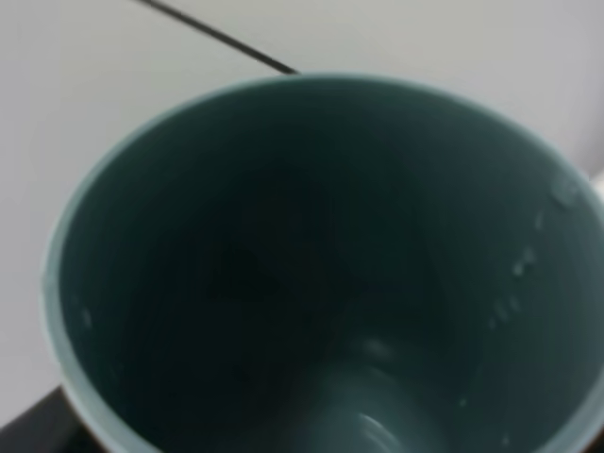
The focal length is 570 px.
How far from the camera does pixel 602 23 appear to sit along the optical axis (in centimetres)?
33.9
